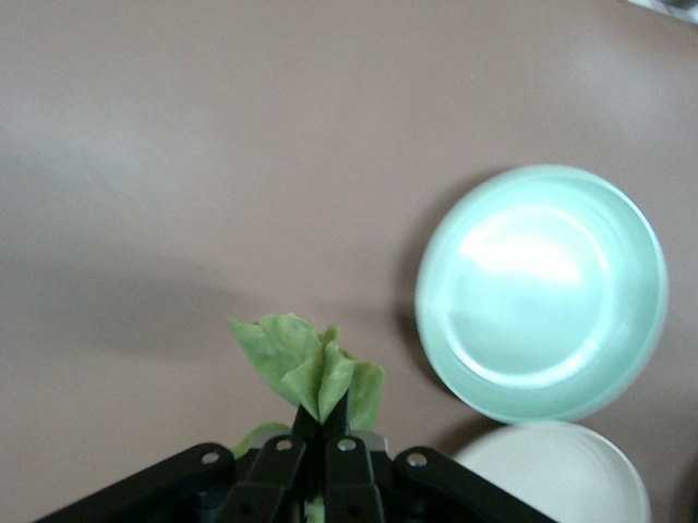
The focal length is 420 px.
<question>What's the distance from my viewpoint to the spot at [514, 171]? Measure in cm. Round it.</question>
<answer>Around 33 centimeters.</answer>
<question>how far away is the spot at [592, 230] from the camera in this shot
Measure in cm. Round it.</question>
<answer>That's 34 centimeters.</answer>
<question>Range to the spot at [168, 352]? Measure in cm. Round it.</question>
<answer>The camera is 32 centimeters from the spot at [168, 352].</answer>
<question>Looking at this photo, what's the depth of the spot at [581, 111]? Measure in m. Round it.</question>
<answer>Maybe 0.33 meters.</answer>
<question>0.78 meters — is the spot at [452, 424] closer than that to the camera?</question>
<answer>Yep.</answer>
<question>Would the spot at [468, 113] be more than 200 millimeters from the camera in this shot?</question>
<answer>Yep.</answer>
